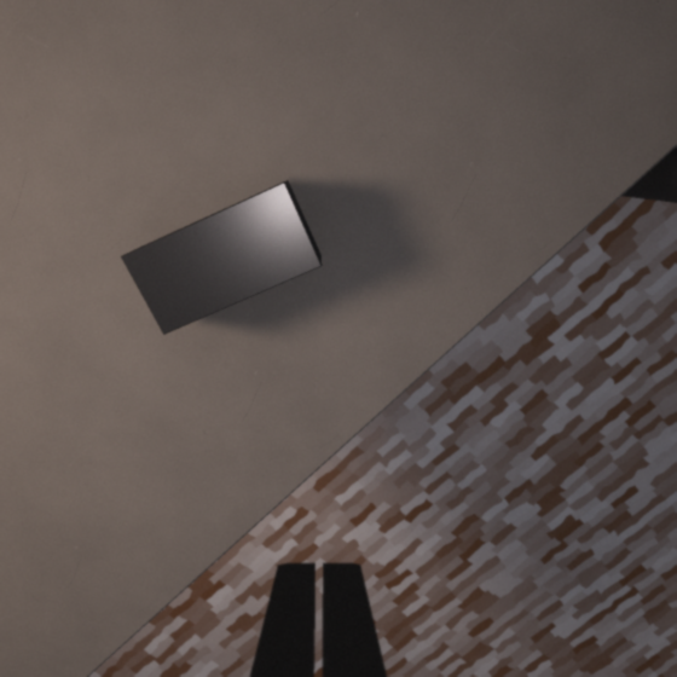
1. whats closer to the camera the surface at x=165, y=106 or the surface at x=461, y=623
The surface at x=165, y=106.
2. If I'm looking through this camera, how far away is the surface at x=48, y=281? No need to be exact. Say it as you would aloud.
Thirty-eight centimetres.
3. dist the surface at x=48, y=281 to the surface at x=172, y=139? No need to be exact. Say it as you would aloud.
Twelve centimetres.
